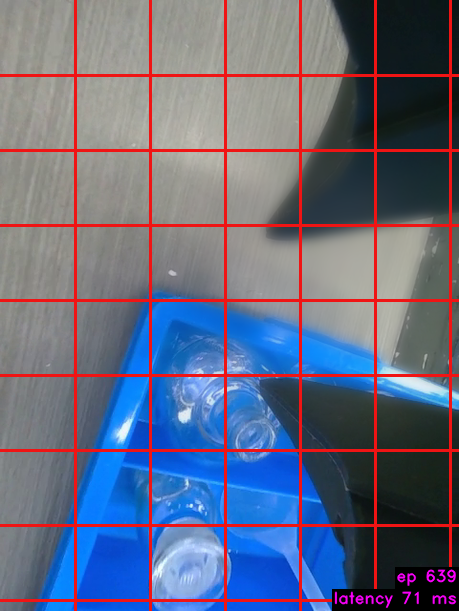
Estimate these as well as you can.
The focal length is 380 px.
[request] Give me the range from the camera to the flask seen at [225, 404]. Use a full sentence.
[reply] The estimated depth of the flask seen at [225, 404] from the camera is 187 mm.
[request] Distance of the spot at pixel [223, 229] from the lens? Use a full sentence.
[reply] The distance from the camera to the spot at pixel [223, 229] is 250 mm.
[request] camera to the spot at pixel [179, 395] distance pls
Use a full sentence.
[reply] The distance between the camera and the spot at pixel [179, 395] comes out to 202 mm.
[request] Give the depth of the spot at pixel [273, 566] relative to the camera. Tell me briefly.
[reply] The depth of the spot at pixel [273, 566] is 281 mm.
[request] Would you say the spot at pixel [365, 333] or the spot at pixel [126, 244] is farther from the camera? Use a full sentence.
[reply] Comparing the spot at pixel [365, 333] with the spot at pixel [126, 244], the object at greater depth is the spot at pixel [365, 333].
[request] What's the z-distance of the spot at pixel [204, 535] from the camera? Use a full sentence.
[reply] Along the camera's viewing axis, the spot at pixel [204, 535] is 177 mm out.
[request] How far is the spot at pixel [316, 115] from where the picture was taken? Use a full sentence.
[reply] From the viewpoint of this photo, the spot at pixel [316, 115] is 258 mm away.
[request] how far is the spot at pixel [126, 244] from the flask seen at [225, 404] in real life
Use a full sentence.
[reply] The actual distance between the flask seen at [225, 404] and the spot at pixel [126, 244] is close to 117 mm.
